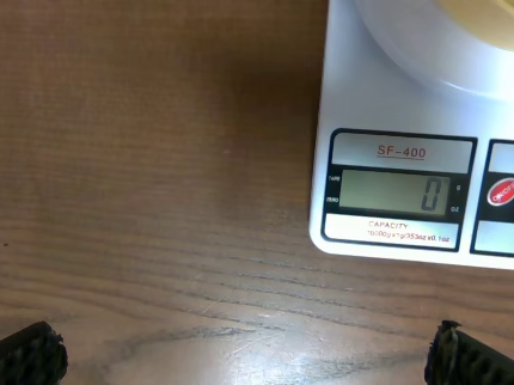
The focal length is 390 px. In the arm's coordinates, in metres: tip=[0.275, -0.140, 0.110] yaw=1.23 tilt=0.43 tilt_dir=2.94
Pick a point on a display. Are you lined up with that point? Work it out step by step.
Display: at (405, 193)
Going straight down, the gripper lands at: (262, 269)
Offset right in the picture: about 0.069 m
Offset up in the picture: about 0.042 m
Picture right, in the arm's axes = (cos(yaw), sin(yaw)) = (cos(1.23), sin(1.23)) = (0.334, 0.942)
Picture up, in the arm's axes = (-sin(yaw), cos(yaw)) = (-0.942, 0.334)
Move = offset right * picture right + offset up * picture up = 0.069 * (0.334, 0.942) + 0.042 * (-0.942, 0.334) = (-0.017, 0.079) m
Target = tip + move = (0.275, -0.140) + (-0.017, 0.079) = (0.258, -0.061) m
Length of the move = sqrt((-0.017)^2 + 0.079^2) = 0.081 m
Lined up (within 0.02 m)? 0.081 >= 0.02, so no
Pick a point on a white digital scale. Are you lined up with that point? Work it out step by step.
White digital scale: at (471, 163)
Going straight down, the gripper lands at: (262, 269)
Offset right in the picture: about 0.098 m
Offset up in the picture: about 0.056 m
Picture right, in the arm's axes = (cos(yaw), sin(yaw)) = (cos(1.23), sin(1.23)) = (0.334, 0.942)
Picture up, in the arm's axes = (-sin(yaw), cos(yaw)) = (-0.942, 0.334)
Move = offset right * picture right + offset up * picture up = 0.098 * (0.334, 0.942) + 0.056 * (-0.942, 0.334) = (-0.020, 0.111) m
Target = tip + move = (0.275, -0.140) + (-0.020, 0.111) = (0.255, -0.029) m
Length of the move = sqrt((-0.020)^2 + 0.111^2) = 0.113 m
Lined up (within 0.02 m)? 0.113 >= 0.02, so no
